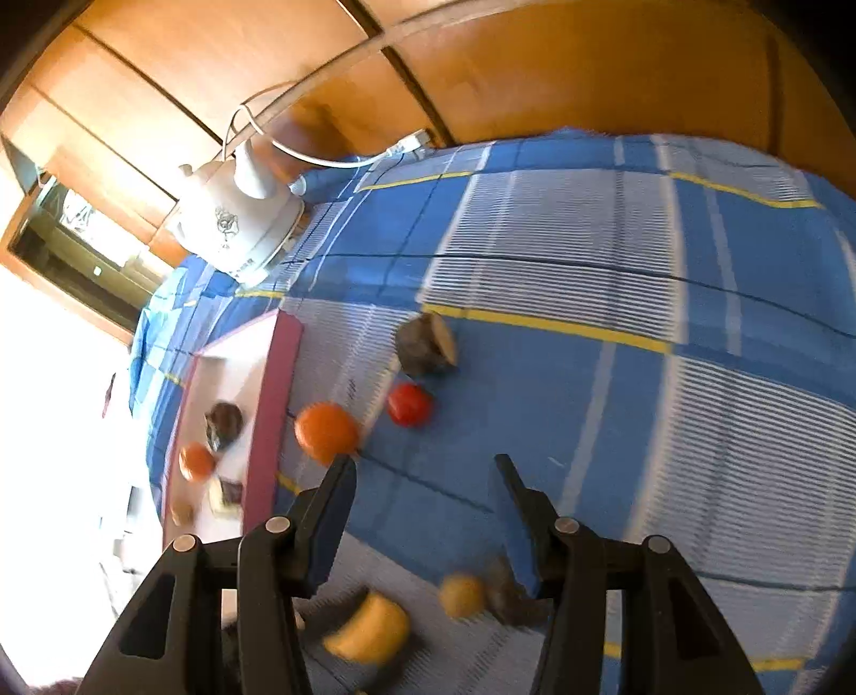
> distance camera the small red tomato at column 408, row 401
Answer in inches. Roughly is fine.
approx. 7 inches
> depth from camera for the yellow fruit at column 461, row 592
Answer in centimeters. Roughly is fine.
approx. 13 centimeters
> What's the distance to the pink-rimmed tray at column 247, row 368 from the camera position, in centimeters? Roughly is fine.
approx. 31 centimeters
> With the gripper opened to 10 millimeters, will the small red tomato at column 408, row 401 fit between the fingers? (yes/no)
no
